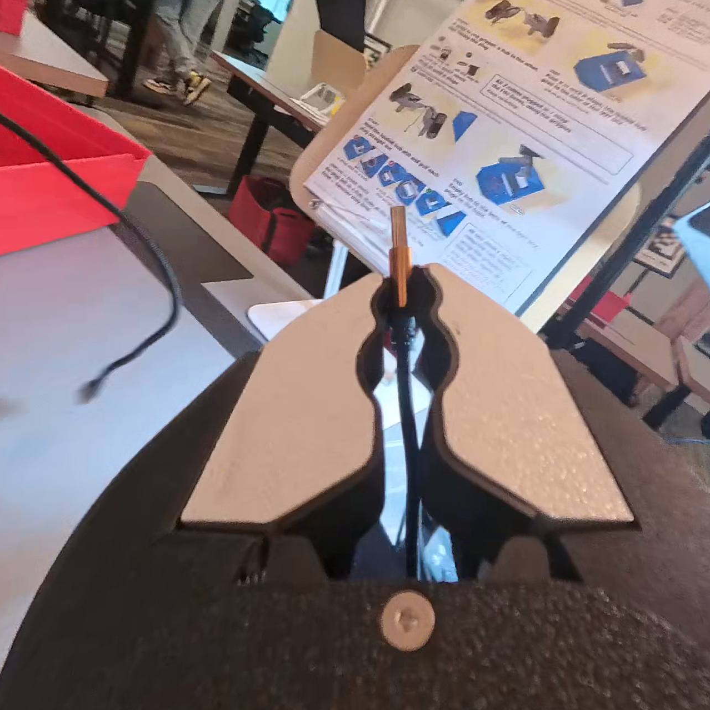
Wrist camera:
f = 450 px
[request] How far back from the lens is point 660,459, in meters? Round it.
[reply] approximately 0.07 meters
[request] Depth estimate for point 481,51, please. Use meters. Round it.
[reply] approximately 0.45 meters
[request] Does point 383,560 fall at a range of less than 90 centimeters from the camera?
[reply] yep
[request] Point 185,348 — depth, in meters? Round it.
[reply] approximately 0.47 meters
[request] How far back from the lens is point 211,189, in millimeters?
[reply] approximately 2623 millimeters
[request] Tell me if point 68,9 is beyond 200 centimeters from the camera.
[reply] yep
